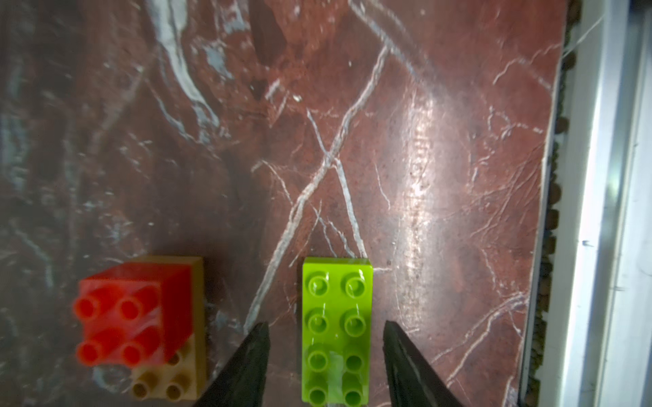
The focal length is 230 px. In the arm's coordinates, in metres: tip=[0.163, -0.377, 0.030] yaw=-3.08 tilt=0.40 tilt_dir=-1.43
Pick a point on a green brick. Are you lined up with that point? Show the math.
Green brick: pixel (336, 300)
Going straight down, the gripper lands at: (325, 321)
Error right in the picture ≈ 0.006 m
Error up in the picture ≈ 0.009 m
Picture right, in the arm's axes = (cos(yaw), sin(yaw)) = (cos(-3.08), sin(-3.08)) = (-0.998, -0.062)
Picture up, in the arm's axes = (-sin(yaw), cos(yaw)) = (0.062, -0.998)
Move = error right × picture right + error up × picture up = 0.006 × (-0.998, -0.062) + 0.009 × (0.062, -0.998) = (-0.005, -0.009) m
Goal = tip + move = (0.163, -0.377) + (-0.005, -0.009) = (0.158, -0.386) m
Length of the move = √((-0.005)² + (-0.009)²) = 0.010 m
Lined up (within 0.02 m)? 0.010 < 0.02, so yes
